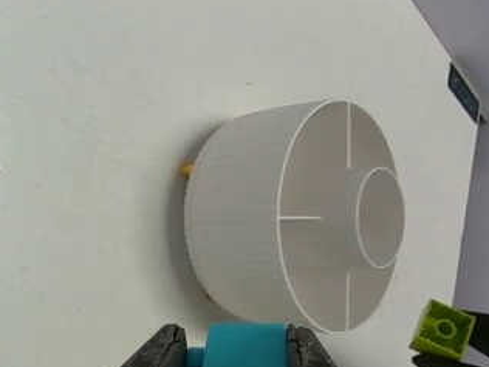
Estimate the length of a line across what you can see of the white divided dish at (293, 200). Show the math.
Actual size ≈ 14.1 cm
Opposite edges: (184, 216), (404, 216)
Apparent size = 404 - 184 = 220 px
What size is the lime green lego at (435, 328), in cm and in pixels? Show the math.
Actual size ≈ 3.4 cm
Opposite edges: (418, 322), (467, 340)
Apparent size = sqrt((467 - 418)^2 + (340 - 322)^2) = 52 px
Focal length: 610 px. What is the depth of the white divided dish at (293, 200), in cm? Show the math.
Distance = focal length * actual size / apparent size = 610 * 14.1 / 220 = 39.1 cm
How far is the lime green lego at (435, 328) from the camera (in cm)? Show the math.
Distance = focal length * actual size / apparent size = 610 * 3.4 / 52 = 39.9 cm
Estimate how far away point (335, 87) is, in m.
0.539
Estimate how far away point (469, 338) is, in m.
0.419
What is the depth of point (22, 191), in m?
0.316
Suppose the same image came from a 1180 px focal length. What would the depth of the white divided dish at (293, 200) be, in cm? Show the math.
Distance = focal length * actual size / apparent size = 1180 * 14.1 / 220 = 75.6 cm
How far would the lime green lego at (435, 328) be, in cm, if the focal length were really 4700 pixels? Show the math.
Distance = focal length * actual size / apparent size = 4700 * 3.4 / 52 = 307.3 cm
